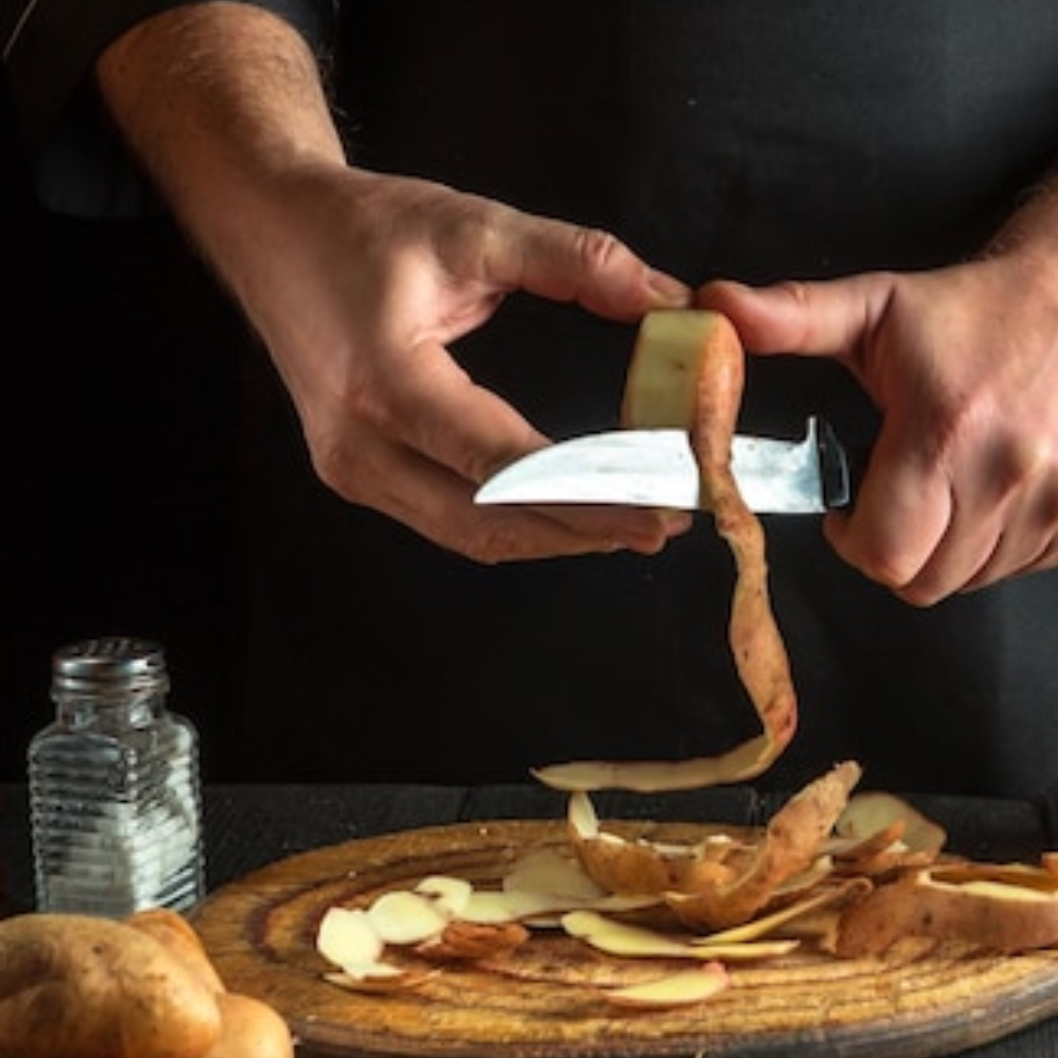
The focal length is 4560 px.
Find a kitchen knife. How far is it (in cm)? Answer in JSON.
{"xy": [674, 471], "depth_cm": 149.8}
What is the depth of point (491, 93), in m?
1.798
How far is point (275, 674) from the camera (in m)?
1.881
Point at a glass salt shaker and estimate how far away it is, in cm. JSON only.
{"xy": [115, 788], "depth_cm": 151.3}
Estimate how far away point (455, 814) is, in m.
1.638
